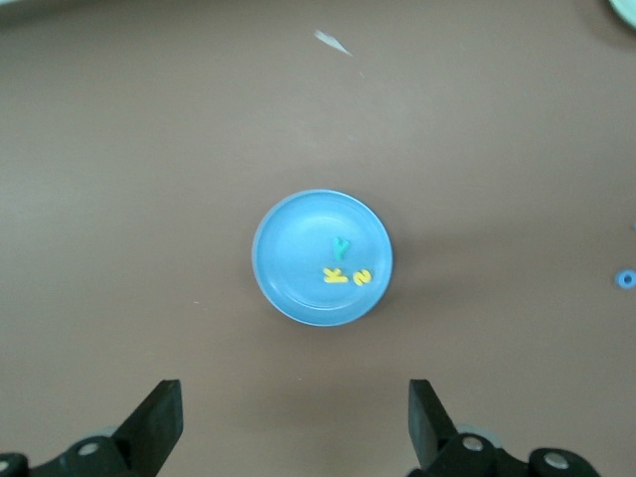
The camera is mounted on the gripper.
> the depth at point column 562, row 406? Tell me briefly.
I'd say 22.5 inches.
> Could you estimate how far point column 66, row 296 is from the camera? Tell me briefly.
It's about 24.5 inches away.
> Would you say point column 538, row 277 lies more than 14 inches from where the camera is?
Yes.
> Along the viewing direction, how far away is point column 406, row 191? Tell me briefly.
Somewhere near 21.3 inches.
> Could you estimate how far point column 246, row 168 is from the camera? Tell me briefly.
That's 22.0 inches.
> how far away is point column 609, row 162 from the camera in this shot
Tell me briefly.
20.1 inches or so.
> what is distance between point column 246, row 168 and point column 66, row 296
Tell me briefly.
Around 14.6 inches, point to point.
